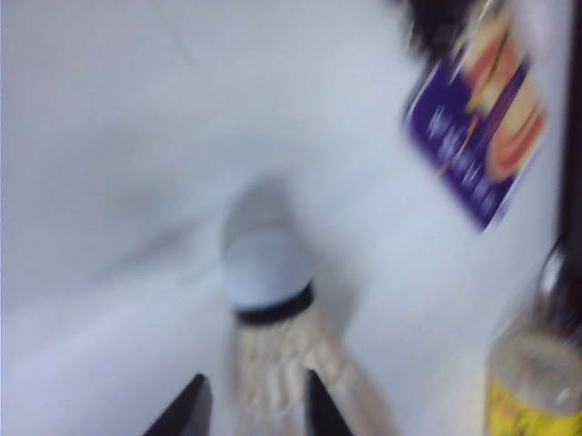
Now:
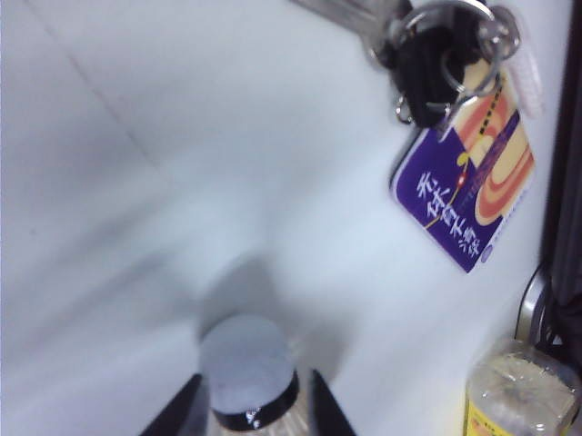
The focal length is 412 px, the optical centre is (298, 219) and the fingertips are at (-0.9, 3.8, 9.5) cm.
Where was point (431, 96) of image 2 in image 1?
[444, 14]
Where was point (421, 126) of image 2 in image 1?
[433, 60]
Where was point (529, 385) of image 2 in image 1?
[548, 360]
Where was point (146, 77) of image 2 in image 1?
out of view
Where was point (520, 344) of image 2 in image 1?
[539, 322]
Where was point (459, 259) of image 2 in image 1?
[473, 213]
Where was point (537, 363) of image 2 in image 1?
[556, 339]
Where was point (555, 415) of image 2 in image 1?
[575, 387]
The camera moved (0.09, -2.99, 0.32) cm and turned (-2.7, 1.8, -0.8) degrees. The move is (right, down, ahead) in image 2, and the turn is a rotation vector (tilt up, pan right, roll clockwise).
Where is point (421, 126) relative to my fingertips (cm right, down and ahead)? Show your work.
In image 1: (433, 60)
Lens distortion: small
Corrected for the turn = (433, 60) rotated by (2.7, -1.8, 0.8) degrees = (424, 41)
Disparity in y = 41 − 126 = -85 px
Pixels from centre = 41 − 219 = -178 px
Depth = (focal length × move down − pixels from centre × move ahead) / disparity = (412 × (-2.99) − (-178) × 0.32) / (-85) = (-1231.88 − (-56.96)) / (-85) = -1174.92 / (-85) = 13.8 cm
Right of the camera = (x − centre x) × depth / focal length = (421 − 298) × 13.8 / 412 = 4.1 cm
Down from the camera = (y − centre y) × depth / focal length = (126 − 219) × 13.8 / 412 = -3.1 cm
From the fingertips = (right, down, depth) − fingertips = (4.1, -3.1, 13.8) − (-0.9, 3.8, 9.5) = (5.0, -6.9, 4.3) cm
Would closing now pinch that exact spot? no
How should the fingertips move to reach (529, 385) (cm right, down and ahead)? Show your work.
In image 1: (548, 360)
Lens distortion: small
Corrected for the turn = (548, 360) rotated by (2.7, -1.8, 0.8) degrees = (525, 340)
Disparity in y = 340 − 385 = -45 px
Pixels from centre = 340 − 219 = 121 px
Depth = (focal length × move down − pixels from centre × move ahead) / disparity = (412 × (-2.99) − 121 × 0.32) / (-45) = (-1231.88 − 38.72) / (-45) = -1270.6 / (-45) = 28.2 cm
Right of the camera = (x − centre x) × depth / focal length = (529 − 298) × 28.2 / 412 = 15.8 cm
Down from the camera = (y − centre y) × depth / focal length = (385 − 219) × 28.2 / 412 = 11.4 cm
From the fingertips = (right, down, depth) − fingertips = (15.8, 11.4, 28.2) − (-0.9, 3.8, 9.5) = (16.7, 7.6, 18.7) cm
Would closing now pinch that exact spot? no
